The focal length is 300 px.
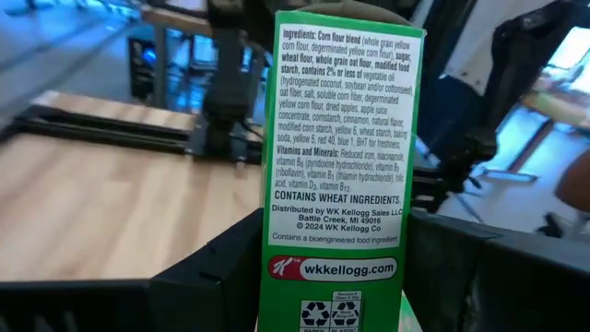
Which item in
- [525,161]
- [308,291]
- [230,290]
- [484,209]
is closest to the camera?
[230,290]

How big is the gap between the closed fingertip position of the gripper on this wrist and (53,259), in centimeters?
44.4

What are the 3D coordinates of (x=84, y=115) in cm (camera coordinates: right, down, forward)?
(-46.0, -11.5, 63.8)

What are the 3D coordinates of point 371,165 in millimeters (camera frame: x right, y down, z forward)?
(20, -1, 82)

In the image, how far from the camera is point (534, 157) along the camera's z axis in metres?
3.403

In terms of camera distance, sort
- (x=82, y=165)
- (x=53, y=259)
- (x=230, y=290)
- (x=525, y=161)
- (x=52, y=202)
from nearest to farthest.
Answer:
(x=230, y=290) < (x=53, y=259) < (x=52, y=202) < (x=82, y=165) < (x=525, y=161)

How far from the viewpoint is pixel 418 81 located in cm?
8.2

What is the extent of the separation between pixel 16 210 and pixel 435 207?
0.887 m

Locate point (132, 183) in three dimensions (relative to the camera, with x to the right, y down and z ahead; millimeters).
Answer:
(-299, 26, 536)

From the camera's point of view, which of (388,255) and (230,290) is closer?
(230,290)

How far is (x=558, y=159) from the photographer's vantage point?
10.929 ft

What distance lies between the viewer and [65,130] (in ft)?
1.923

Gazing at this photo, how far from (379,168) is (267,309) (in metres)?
0.049

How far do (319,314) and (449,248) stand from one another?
40 mm

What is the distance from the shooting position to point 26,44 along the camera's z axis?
291.6 cm

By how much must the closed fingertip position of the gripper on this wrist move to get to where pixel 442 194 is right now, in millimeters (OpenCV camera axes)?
(386, 49, 703)

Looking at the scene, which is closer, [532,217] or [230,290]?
[230,290]

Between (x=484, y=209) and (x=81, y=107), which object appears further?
(x=484, y=209)

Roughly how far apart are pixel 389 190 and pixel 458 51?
136.20 inches

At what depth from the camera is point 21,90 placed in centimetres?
225.6

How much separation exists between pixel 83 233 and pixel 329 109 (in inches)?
19.17

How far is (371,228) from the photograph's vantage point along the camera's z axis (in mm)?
83

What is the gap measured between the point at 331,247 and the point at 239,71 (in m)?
0.553

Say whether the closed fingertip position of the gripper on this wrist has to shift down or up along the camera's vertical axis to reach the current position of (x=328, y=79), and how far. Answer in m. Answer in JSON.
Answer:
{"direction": "up", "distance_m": 0.043}

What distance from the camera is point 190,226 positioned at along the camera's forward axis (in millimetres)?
492

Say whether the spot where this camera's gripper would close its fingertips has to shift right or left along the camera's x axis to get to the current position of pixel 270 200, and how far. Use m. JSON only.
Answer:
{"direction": "left", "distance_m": 0.017}

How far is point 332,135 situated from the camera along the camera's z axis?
80mm
